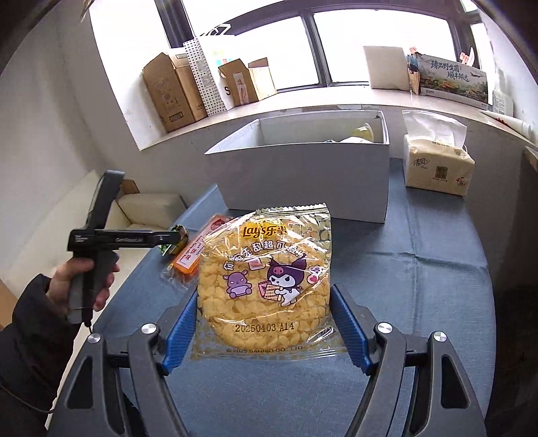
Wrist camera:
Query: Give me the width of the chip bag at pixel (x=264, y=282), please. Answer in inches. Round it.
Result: I'd say 3 inches.
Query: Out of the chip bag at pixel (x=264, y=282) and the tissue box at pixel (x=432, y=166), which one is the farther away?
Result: The tissue box is further away.
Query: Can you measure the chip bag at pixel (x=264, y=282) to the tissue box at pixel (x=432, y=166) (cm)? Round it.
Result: Straight line: 35 centimeters.
